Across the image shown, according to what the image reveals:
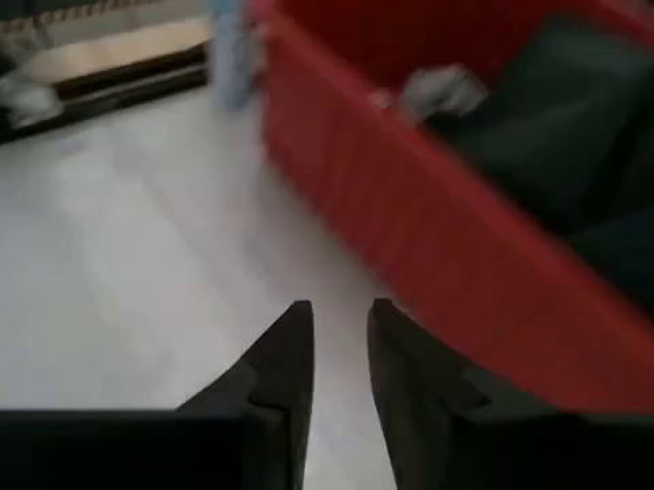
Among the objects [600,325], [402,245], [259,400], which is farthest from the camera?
[402,245]

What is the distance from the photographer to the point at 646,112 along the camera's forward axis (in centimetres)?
53.3

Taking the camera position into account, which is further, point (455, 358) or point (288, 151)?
point (288, 151)

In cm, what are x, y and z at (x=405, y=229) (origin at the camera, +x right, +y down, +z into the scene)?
(7.5, -1.5, 43.8)

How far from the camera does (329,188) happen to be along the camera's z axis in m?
0.505

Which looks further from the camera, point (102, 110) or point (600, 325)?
point (102, 110)

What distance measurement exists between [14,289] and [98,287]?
0.271ft

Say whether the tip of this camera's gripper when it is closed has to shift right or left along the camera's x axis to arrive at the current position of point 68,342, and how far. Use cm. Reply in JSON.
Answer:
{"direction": "left", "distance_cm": 25.2}

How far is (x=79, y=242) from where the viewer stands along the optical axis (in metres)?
0.468

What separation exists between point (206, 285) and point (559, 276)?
33.2cm

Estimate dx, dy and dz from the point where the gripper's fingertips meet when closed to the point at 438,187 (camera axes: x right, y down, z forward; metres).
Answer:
(0.089, -0.067, 0.265)

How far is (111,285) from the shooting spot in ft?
1.470

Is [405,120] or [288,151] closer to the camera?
[405,120]

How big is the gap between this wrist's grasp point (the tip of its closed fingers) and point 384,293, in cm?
41.5

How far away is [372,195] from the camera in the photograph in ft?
1.479

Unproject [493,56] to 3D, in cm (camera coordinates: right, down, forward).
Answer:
(26.5, -30.1, 72.1)

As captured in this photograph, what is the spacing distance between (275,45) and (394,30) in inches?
9.55

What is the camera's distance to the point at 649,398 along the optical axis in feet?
1.032

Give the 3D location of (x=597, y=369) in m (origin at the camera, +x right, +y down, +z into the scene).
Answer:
(0.200, 0.093, 0.338)

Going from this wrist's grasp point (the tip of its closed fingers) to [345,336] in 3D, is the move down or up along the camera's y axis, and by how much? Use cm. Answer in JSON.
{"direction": "down", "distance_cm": 8.0}

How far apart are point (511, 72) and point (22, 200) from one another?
623 mm

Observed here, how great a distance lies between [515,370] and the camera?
0.414 meters

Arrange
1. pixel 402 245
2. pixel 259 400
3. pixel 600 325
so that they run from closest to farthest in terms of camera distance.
pixel 259 400 < pixel 600 325 < pixel 402 245

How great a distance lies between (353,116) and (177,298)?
257 mm

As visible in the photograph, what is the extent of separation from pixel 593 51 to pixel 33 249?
2.261 feet

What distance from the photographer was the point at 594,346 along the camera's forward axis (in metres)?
0.330

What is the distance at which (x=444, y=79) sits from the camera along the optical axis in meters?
0.695
